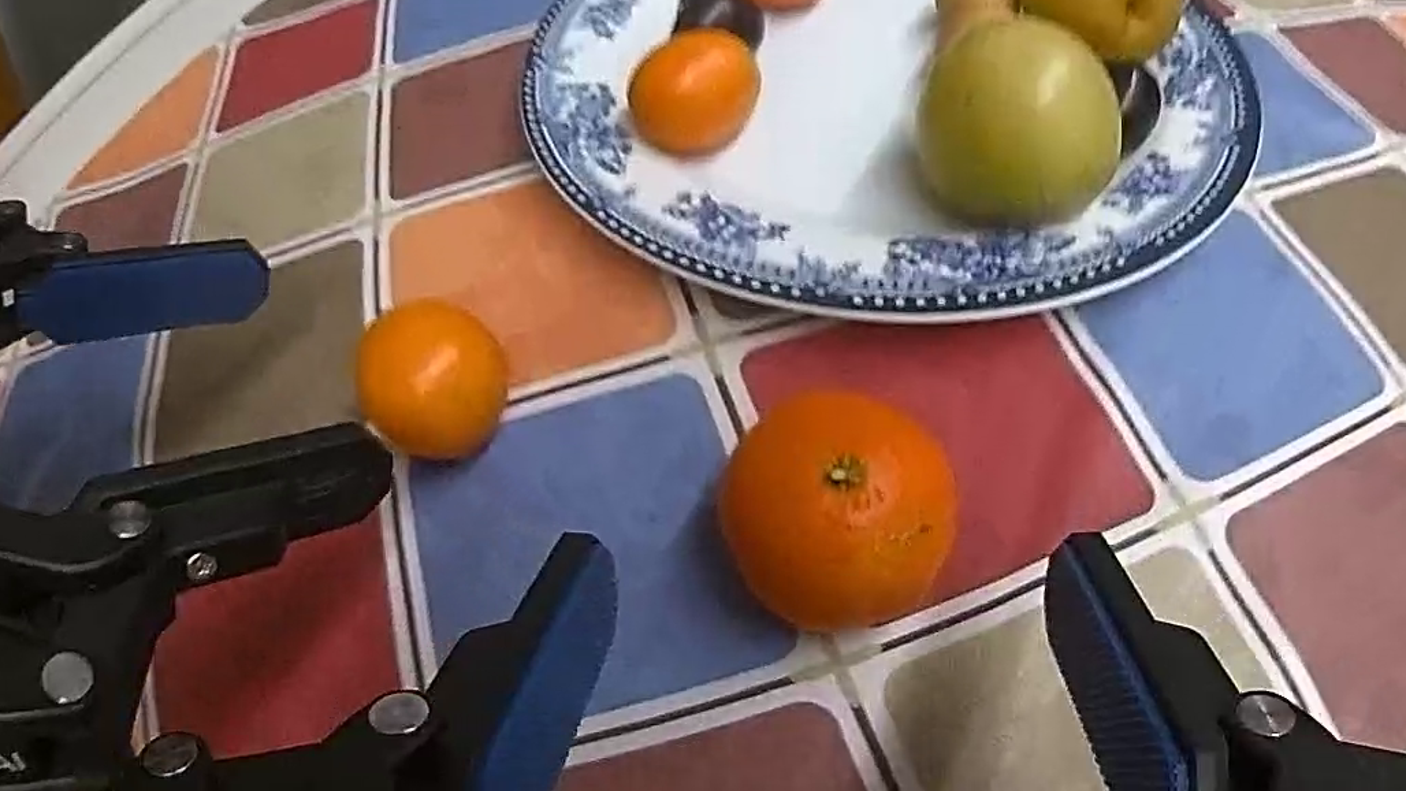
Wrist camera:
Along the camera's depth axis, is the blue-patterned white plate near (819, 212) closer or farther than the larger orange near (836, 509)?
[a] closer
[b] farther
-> b
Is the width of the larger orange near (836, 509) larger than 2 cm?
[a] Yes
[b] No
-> a
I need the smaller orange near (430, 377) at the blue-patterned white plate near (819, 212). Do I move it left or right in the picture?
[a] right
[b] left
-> a
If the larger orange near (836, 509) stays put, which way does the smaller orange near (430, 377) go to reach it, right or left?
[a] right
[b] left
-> a
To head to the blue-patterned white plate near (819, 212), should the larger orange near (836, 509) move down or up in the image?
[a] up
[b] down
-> a
